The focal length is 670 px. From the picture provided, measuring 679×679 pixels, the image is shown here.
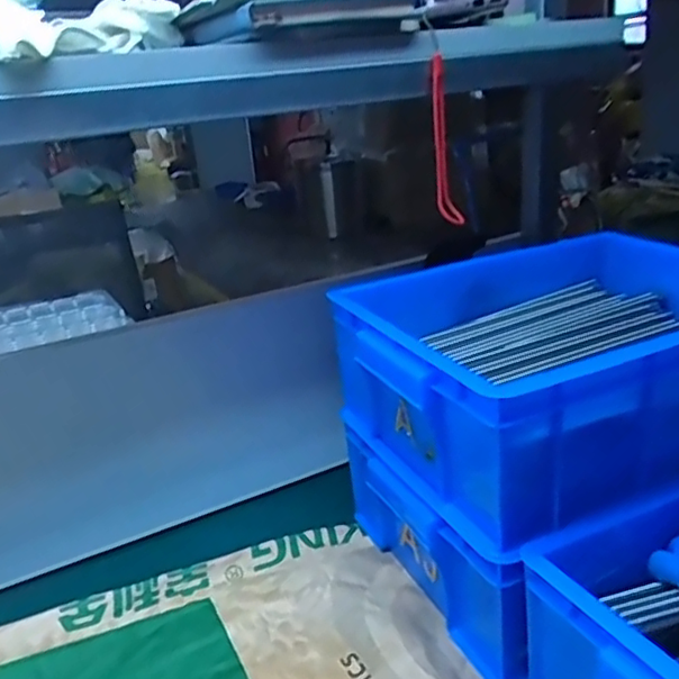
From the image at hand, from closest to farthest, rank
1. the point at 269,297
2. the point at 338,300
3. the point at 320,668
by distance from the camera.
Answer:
the point at 320,668, the point at 338,300, the point at 269,297

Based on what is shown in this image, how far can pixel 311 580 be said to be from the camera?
58.9 cm

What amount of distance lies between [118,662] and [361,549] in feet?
0.753

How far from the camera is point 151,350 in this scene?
821 millimetres

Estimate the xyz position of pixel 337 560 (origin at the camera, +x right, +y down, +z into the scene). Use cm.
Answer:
(-0.2, 20.4, 62.2)

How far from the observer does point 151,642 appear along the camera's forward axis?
0.546 meters

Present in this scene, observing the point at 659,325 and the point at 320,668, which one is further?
the point at 659,325

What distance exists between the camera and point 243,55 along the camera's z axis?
480 mm

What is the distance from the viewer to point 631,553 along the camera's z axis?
1.511 ft

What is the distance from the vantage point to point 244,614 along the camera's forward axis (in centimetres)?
56.3

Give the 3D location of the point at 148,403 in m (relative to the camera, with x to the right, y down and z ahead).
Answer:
(-0.238, 0.079, 0.842)

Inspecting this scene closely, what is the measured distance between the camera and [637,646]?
0.353 meters

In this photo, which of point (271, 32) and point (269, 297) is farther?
point (269, 297)

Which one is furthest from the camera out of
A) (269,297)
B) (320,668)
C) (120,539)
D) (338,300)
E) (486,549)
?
(120,539)

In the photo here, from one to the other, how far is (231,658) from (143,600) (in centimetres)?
10.2

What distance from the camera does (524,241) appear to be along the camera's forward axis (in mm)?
832

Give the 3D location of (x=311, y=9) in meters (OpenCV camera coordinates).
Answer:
(-0.020, -0.238, 0.487)

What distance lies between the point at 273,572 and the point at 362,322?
0.821ft

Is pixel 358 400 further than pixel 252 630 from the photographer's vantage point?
Yes

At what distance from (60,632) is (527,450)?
0.396 meters

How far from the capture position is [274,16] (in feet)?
1.545

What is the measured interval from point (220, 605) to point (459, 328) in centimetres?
33.1

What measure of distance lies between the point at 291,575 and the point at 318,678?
0.115 m
